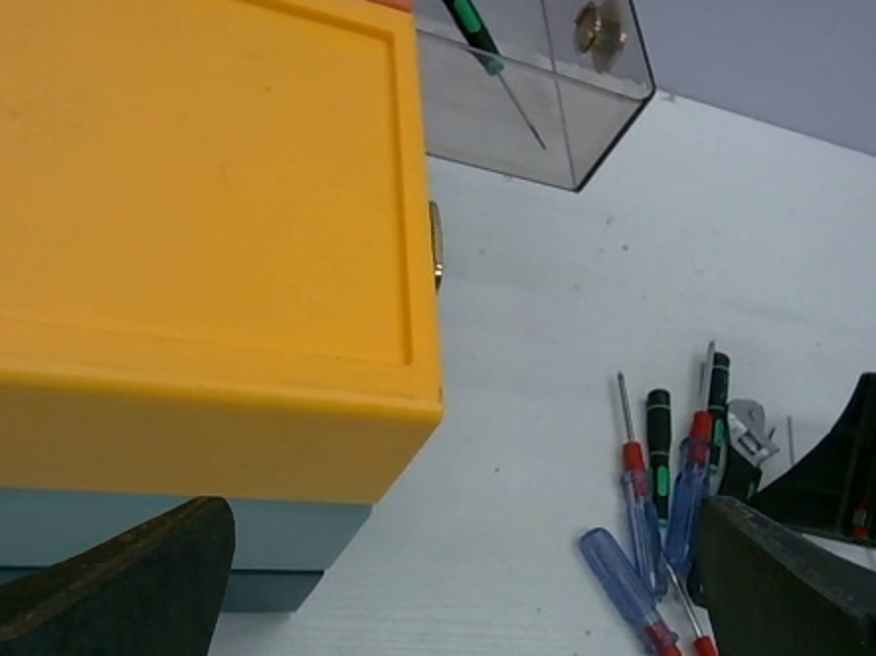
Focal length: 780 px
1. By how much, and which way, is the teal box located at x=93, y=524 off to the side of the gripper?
12.6 centimeters left
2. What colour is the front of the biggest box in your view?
It is yellow-orange.
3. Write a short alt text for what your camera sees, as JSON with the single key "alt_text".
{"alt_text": "A robot gripper's view of a white surface with stacked plastic drawers on the left and a group of screwdrivers on the right."}
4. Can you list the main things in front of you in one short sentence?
I can see stacked plastic boxes, a clear container with a screwdriver in it, several more screwdrivers, and a black object on a white surface.
